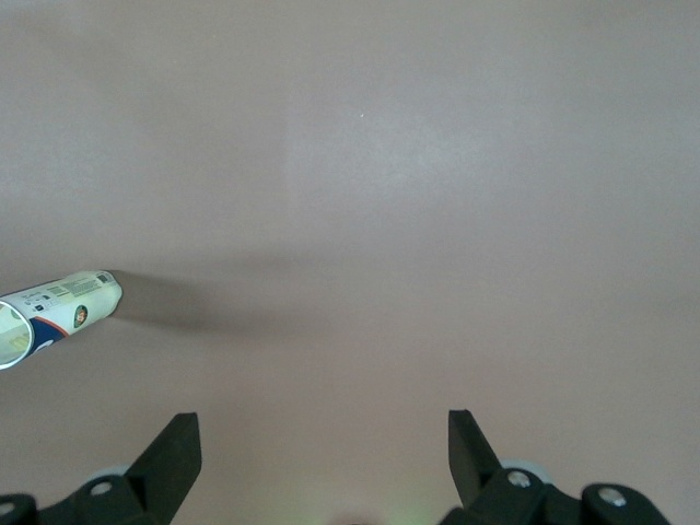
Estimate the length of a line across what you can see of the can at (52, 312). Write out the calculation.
Physical size ≈ 6.7 cm
Edges: (38, 286), (65, 336)
Apparent size = √((65 - 38)² + (336 - 286)²) = 57 px
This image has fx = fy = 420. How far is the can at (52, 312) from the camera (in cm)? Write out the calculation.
Distance = focal length · physical size / apparent size = 420 · 6.7 / 57 = 49.4 cm
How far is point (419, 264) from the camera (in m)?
0.650
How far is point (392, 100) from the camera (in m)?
0.613
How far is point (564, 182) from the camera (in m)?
0.641
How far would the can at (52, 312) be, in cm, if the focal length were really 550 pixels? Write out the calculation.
Distance = focal length · physical size / apparent size = 550 · 6.7 / 57 = 64.6 cm
